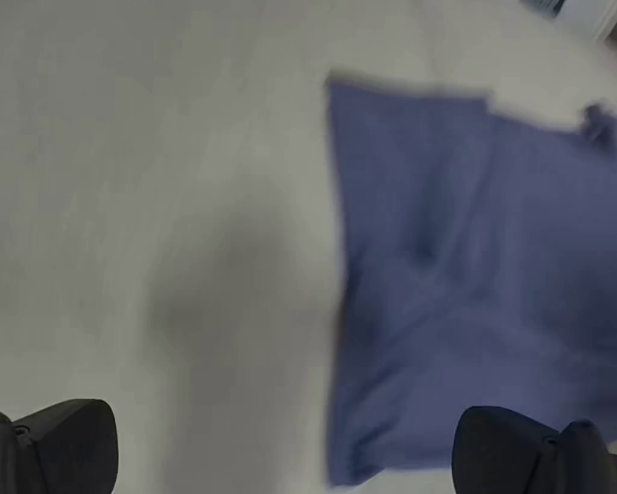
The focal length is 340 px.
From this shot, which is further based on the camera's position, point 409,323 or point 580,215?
point 580,215

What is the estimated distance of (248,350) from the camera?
226mm

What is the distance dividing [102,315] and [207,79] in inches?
10.16

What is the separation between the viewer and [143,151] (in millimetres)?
279

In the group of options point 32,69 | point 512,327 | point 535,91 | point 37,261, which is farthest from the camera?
point 535,91

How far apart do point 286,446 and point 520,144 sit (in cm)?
40.8

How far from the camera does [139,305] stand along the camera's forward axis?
0.226 m

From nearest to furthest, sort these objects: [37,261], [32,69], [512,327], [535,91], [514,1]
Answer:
[37,261] < [512,327] < [32,69] < [535,91] < [514,1]

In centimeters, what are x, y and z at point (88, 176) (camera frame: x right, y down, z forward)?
(-19.7, -6.5, 26.1)

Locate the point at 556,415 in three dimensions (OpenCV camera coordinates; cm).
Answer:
(23.7, 15.7, 24.1)

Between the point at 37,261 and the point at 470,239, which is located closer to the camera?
the point at 37,261

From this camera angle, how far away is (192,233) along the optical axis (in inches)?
10.01

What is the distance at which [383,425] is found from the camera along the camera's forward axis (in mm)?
222

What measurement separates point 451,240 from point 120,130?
0.326 metres

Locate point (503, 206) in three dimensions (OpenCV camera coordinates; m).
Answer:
(0.202, -0.042, 0.318)

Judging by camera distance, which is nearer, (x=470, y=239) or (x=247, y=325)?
(x=247, y=325)

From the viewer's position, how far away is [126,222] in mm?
249

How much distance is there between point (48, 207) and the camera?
24.4 centimetres

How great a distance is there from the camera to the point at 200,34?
36.5cm

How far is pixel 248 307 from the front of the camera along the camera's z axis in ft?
0.781

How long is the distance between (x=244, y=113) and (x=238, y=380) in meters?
0.241

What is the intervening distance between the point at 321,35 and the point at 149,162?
0.922 ft

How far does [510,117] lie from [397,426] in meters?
0.399
